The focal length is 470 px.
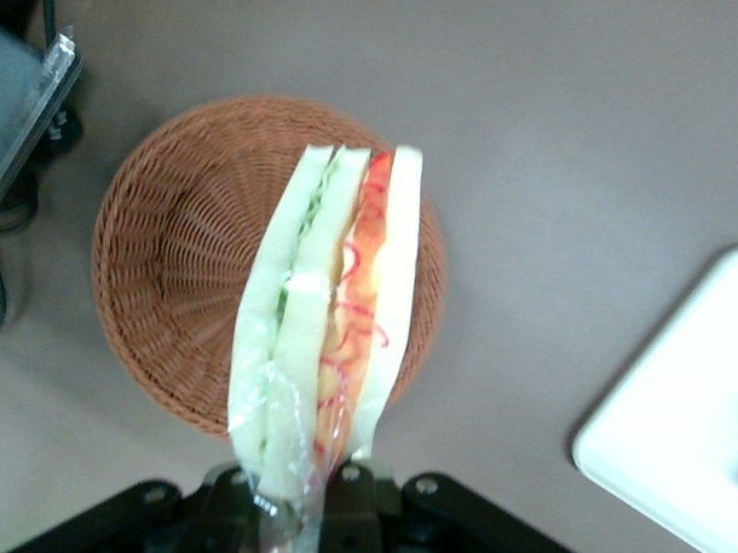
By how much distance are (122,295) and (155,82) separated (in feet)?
0.627

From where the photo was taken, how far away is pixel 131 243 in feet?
1.332

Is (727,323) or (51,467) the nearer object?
(727,323)

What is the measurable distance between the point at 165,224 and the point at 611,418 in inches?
18.15

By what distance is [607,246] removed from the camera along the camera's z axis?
428 mm

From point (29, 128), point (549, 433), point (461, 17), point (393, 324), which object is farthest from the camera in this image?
point (549, 433)

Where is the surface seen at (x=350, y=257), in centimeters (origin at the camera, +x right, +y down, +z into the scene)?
(-0.5, -0.5, 12.9)

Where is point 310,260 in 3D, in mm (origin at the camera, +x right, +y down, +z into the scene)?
(-16, -4, 127)

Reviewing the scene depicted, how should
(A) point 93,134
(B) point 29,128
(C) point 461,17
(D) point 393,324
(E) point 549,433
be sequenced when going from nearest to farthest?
1. (D) point 393,324
2. (B) point 29,128
3. (C) point 461,17
4. (A) point 93,134
5. (E) point 549,433

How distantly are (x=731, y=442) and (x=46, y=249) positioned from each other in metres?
0.688

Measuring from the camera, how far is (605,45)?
40.0cm

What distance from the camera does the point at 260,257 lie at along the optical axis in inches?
5.19

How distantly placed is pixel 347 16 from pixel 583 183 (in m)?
0.253

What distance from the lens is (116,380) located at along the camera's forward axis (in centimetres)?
46.7

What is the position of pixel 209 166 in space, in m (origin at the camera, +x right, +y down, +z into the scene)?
(-0.140, -0.097, 0.413)

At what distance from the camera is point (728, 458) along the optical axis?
1.495ft

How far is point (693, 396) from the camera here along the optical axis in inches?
17.58

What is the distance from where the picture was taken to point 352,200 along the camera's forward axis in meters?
0.141

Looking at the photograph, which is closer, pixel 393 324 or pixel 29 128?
pixel 393 324

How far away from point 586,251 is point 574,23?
19.6 cm

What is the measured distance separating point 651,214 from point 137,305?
1.547 feet

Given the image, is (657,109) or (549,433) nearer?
(657,109)

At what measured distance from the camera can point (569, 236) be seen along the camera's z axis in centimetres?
42.8
